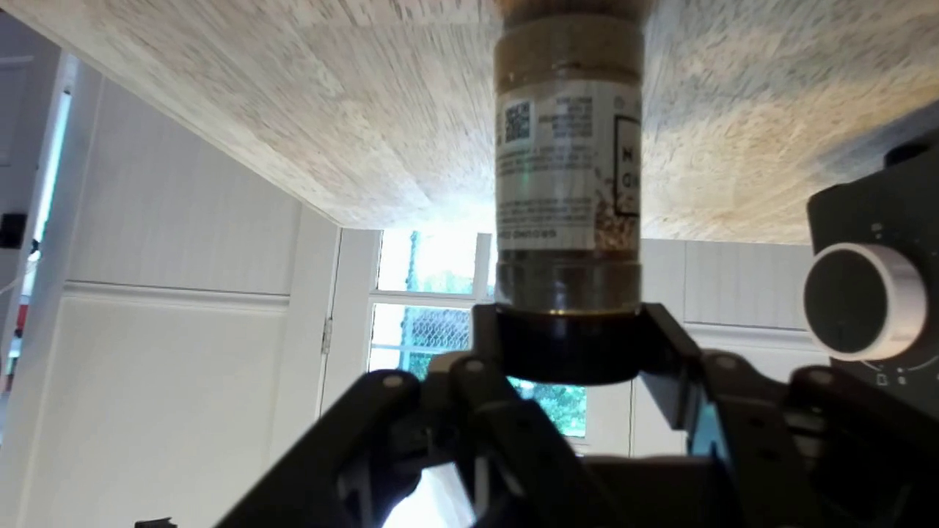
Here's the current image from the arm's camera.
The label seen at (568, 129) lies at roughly 6 in from the camera.
